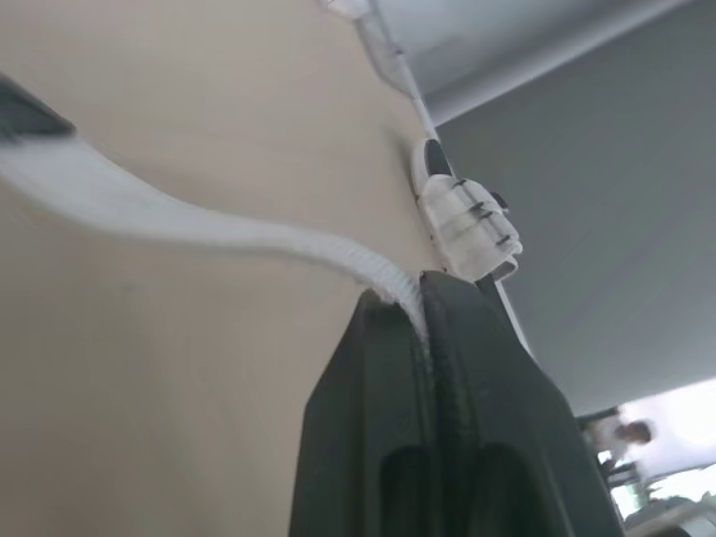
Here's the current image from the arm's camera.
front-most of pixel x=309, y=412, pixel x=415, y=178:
pixel x=309, y=412
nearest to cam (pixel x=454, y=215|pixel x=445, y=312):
pixel x=445, y=312
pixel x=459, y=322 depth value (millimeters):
70
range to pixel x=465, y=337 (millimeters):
67
